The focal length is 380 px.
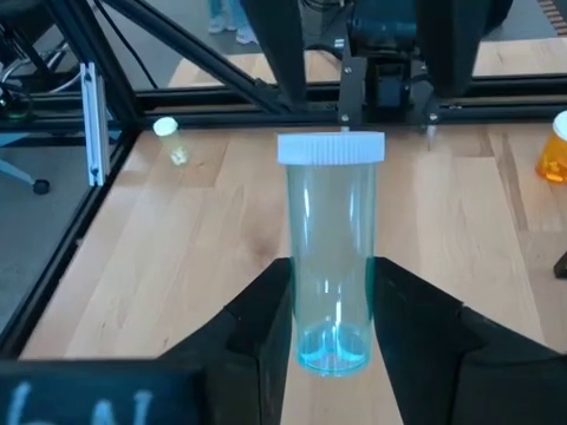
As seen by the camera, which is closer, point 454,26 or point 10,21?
point 454,26

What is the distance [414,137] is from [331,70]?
0.19 meters

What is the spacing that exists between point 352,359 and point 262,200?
0.35 metres

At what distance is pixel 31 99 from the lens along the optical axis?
2.012 ft

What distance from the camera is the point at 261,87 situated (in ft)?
1.61

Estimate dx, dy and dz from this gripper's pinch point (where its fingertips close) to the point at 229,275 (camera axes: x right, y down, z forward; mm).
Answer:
(-70, 46, 279)

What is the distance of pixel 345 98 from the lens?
0.49m

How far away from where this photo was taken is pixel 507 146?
0.44 meters

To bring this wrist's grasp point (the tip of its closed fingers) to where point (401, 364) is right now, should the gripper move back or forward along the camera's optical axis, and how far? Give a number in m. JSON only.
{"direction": "back", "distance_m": 0.018}

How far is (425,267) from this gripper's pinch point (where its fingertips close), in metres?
0.28

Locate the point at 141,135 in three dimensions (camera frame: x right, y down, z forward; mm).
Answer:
(-205, -112, 560)

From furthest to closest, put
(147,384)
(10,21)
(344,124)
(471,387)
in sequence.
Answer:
(10,21)
(344,124)
(471,387)
(147,384)

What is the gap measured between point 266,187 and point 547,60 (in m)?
0.44

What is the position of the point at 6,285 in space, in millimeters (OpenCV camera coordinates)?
(-991, 260, 1402)

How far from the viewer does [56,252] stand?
1.437 ft

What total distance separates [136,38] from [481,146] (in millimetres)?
467

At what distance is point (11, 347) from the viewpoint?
1.221 ft

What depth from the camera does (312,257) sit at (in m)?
0.10

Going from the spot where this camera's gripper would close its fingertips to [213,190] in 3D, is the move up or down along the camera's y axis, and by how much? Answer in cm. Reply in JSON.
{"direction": "up", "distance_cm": 4.5}

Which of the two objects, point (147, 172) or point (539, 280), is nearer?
point (539, 280)

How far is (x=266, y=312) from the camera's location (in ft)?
0.23

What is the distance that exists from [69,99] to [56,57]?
1.91m

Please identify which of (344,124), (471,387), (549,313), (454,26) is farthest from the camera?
(344,124)

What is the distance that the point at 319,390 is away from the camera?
0.31m

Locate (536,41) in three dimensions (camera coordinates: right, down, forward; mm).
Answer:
(383, -258, 550)

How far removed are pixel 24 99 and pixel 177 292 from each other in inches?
18.04

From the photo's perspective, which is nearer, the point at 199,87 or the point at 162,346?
the point at 162,346
